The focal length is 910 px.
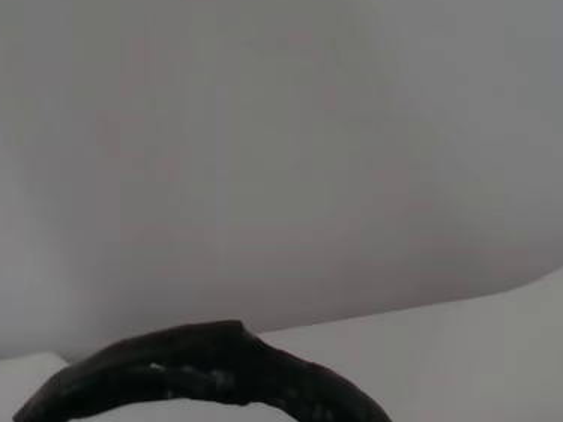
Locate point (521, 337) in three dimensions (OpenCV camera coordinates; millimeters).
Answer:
(117, 61, 442)

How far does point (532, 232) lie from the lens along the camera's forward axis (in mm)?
503

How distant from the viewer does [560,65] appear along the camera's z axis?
45.1 centimetres

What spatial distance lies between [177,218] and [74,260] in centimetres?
9.8

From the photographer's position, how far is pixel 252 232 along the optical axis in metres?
0.574

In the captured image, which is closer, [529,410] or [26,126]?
[529,410]

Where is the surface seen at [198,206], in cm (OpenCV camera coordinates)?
(-5.2, -0.3, 57.8)

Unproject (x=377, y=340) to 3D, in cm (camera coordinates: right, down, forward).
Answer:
(5.2, 7.0, 49.6)

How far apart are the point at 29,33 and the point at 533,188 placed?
0.311 m

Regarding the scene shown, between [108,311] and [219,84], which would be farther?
[108,311]

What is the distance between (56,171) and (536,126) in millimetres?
312

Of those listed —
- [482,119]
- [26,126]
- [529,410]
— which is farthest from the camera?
[26,126]

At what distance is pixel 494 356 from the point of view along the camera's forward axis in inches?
17.20

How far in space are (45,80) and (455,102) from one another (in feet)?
0.838

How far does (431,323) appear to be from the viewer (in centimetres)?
48.9

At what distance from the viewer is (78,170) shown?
599 mm

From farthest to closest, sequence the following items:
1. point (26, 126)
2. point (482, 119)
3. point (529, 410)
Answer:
point (26, 126)
point (482, 119)
point (529, 410)

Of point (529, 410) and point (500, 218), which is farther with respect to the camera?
point (500, 218)

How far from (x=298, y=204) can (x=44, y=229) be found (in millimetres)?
193

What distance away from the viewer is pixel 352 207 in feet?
1.764

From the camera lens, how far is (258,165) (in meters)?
0.546

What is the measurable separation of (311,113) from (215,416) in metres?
0.174

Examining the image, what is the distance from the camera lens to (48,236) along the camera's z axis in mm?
640
